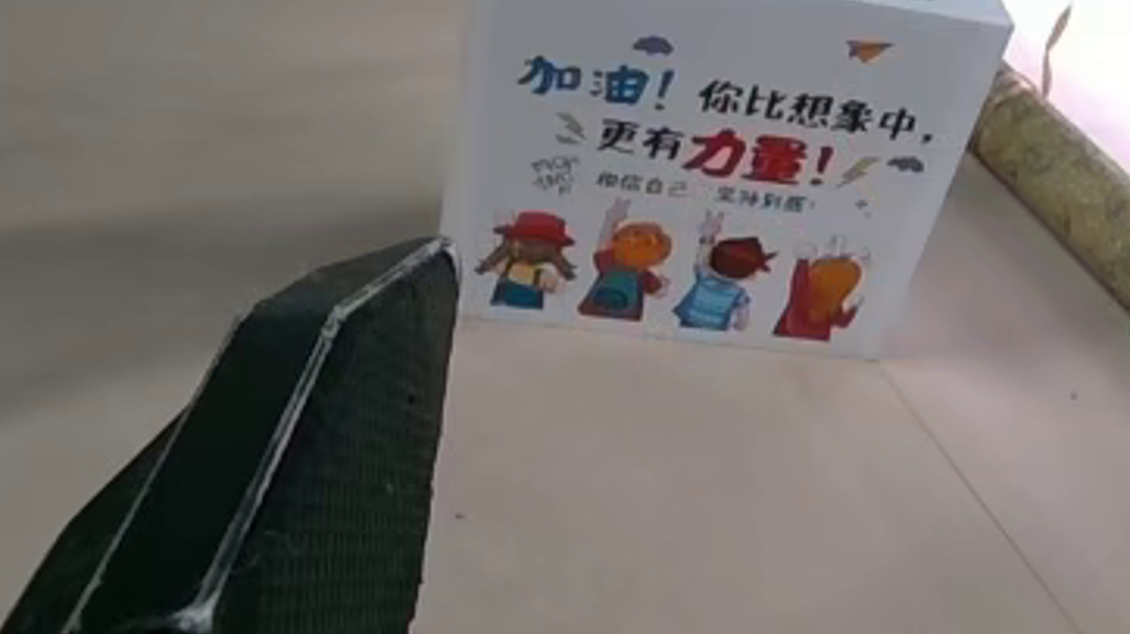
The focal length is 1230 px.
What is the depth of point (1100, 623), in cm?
38.7
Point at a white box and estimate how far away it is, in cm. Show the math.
Pixel: (722, 98)
Opposite edges: (470, 58), (971, 124)
Size in the image = √((971 - 470)² + (124 - 58)²) = 505 px
True size ≈ 16.5 cm
Depth = focal length · true size / size in the image = 1230 · 16.5 / 505 = 40.2 cm
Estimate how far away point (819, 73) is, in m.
0.395
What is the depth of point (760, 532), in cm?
38.7
